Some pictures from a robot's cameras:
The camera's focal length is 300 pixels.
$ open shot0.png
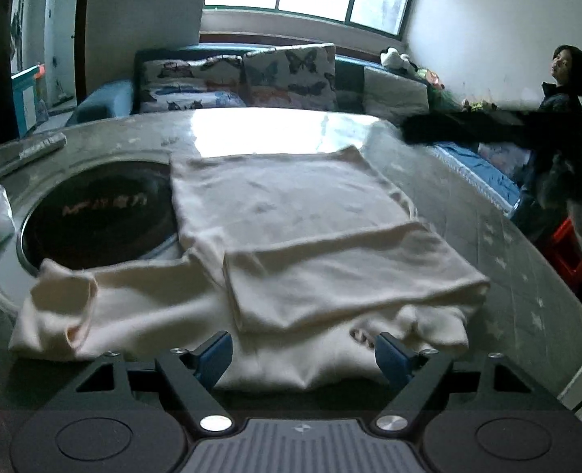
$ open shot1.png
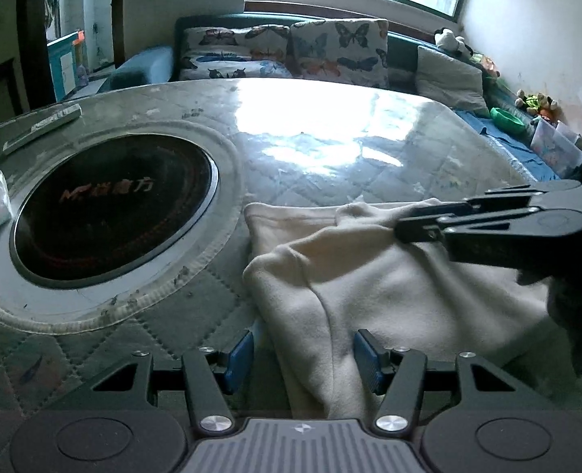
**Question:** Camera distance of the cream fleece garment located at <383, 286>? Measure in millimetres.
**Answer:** 174 mm

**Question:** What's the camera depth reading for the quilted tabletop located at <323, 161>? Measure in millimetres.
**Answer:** 317 mm

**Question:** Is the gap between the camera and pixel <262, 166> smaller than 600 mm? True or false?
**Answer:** true

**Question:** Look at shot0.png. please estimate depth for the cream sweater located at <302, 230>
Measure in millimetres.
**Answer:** 295 mm

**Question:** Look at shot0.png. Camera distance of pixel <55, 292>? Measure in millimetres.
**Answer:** 181 mm

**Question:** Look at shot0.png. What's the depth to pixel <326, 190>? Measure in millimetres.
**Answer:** 363 mm

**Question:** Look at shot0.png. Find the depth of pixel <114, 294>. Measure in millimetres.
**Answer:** 210 mm

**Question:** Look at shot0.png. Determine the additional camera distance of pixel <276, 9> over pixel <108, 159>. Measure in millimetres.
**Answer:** 1746 mm

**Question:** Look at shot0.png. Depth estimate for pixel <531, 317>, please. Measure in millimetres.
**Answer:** 259 mm

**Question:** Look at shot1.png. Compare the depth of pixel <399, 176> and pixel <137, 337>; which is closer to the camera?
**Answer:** pixel <137, 337>

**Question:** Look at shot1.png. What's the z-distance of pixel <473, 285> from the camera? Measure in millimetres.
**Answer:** 170 mm

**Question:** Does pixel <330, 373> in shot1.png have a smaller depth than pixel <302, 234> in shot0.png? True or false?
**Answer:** true

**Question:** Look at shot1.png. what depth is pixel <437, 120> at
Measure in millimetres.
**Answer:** 486 mm

